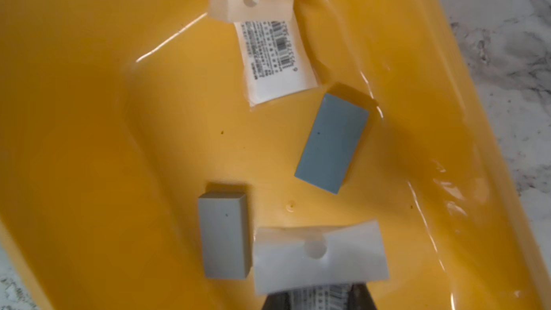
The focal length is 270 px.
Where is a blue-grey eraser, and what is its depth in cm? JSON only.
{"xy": [331, 143], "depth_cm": 13.8}
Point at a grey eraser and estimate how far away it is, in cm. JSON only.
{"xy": [224, 237], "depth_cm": 15.0}
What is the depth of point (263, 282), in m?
0.09
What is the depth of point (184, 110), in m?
0.15
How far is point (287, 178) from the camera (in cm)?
15.2
